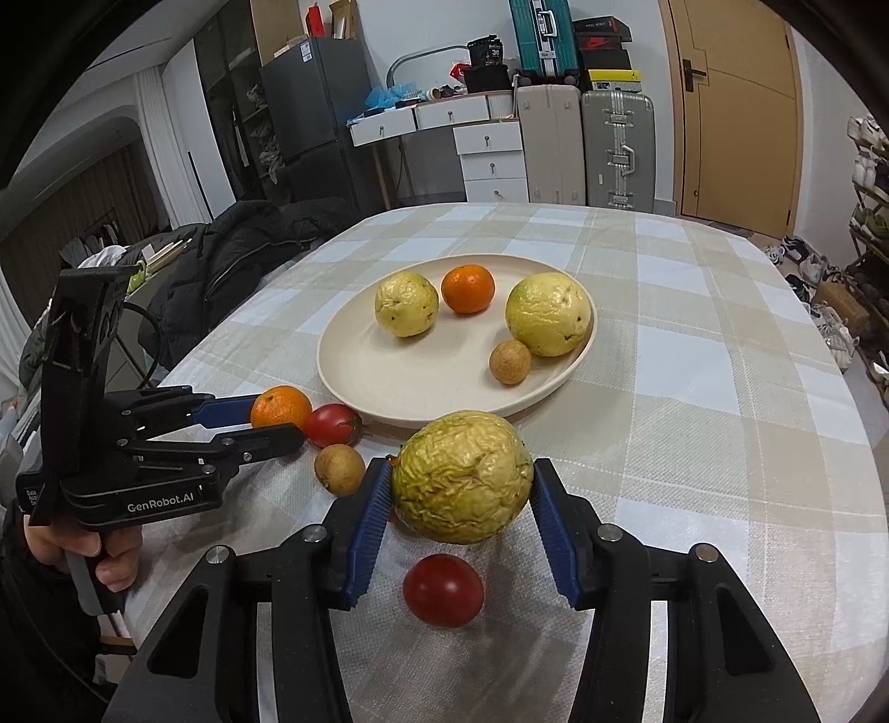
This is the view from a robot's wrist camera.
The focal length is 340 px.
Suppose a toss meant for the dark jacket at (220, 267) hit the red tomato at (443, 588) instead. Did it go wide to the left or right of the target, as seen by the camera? right
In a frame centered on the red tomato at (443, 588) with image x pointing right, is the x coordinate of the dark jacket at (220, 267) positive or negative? negative
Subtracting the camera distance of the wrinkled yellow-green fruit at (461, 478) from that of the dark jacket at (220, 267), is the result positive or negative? positive
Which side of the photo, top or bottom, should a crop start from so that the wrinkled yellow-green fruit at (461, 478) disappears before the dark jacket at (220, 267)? bottom
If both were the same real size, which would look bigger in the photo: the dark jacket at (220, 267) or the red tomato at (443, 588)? the red tomato
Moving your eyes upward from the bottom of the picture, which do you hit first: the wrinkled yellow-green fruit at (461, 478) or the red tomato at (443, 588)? the red tomato
